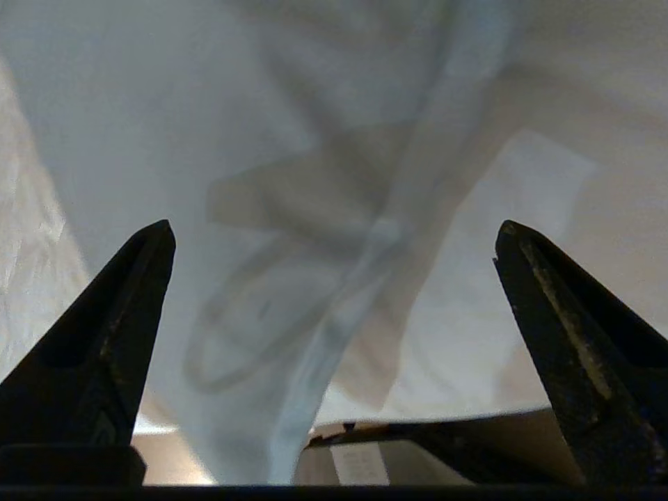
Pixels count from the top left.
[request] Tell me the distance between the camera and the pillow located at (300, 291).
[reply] 32.7 cm
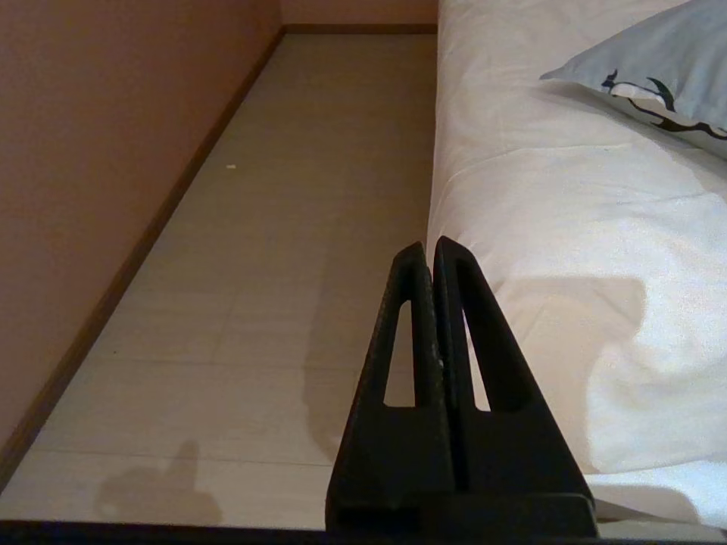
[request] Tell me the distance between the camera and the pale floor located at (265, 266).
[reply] 123.5 cm
